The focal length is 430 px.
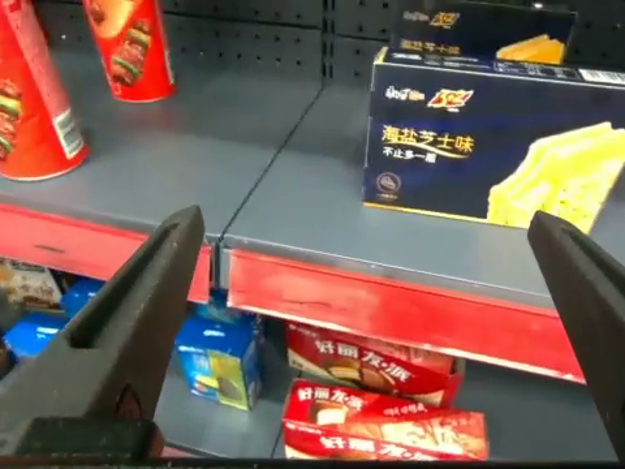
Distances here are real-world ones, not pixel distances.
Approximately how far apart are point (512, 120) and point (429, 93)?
0.187 ft

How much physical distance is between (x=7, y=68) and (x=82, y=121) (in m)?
0.127

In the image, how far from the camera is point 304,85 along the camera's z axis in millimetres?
498

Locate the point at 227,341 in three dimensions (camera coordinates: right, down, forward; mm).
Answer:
(-114, 145, 583)

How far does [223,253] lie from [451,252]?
154mm

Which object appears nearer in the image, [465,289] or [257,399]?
[465,289]

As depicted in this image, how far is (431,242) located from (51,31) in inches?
22.39

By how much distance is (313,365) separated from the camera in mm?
662

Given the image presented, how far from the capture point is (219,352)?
57.4 centimetres

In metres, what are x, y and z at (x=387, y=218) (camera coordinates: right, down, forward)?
(0.056, -0.012, 0.315)

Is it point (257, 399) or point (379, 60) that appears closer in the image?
point (379, 60)

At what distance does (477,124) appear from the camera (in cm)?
27.3

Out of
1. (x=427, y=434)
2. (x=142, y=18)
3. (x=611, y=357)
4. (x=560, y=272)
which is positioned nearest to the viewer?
(x=611, y=357)

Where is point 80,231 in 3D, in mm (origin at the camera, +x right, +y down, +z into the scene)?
(-167, -2, 317)

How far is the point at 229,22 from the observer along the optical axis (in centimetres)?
49.5

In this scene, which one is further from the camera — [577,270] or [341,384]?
[341,384]

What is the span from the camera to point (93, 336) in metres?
0.076

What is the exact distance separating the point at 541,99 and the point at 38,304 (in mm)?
808

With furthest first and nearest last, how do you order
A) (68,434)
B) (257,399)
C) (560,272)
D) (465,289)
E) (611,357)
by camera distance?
(257,399), (465,289), (560,272), (611,357), (68,434)

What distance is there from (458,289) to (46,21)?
0.609 meters

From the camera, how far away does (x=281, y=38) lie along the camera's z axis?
0.492 meters

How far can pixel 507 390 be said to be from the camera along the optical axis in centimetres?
63.7

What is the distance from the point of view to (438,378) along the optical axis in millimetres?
569
